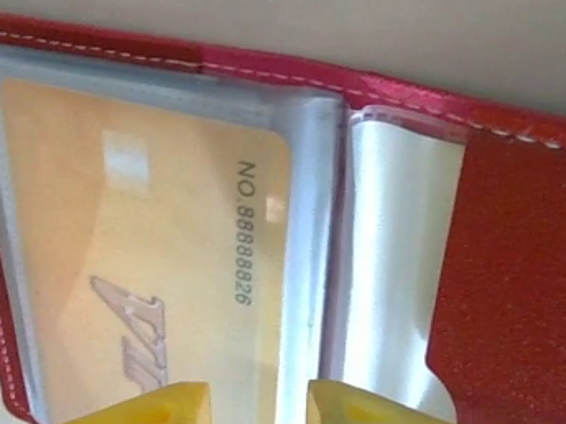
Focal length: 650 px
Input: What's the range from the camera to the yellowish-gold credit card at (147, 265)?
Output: 110 millimeters
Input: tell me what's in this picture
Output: an open red wallet with light stitching lies on a pale surface, with a gold card in a clear plastic sleeve and two yellow gripper tips at the bottom edge.
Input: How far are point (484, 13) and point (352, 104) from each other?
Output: 20 millimeters
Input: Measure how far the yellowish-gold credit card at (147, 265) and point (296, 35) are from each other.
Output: 46 millimeters
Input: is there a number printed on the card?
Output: yes, there is
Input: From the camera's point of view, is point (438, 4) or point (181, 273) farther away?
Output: Point (181, 273)
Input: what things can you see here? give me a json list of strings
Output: ["red card wallet", "gold card", "clear plastic sleeves", "yellow gripper fingers", "light grey surface"]
